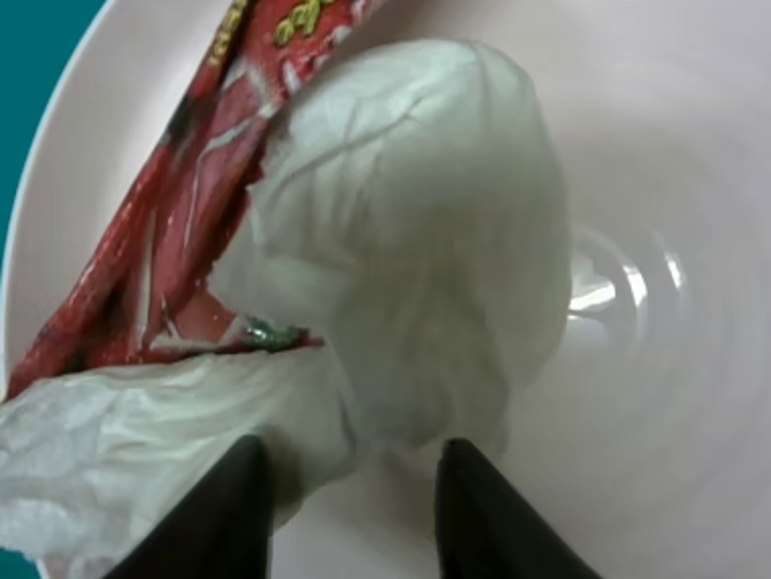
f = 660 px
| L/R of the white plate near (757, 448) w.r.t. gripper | Right. |
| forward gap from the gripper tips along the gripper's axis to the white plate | 12 mm. |
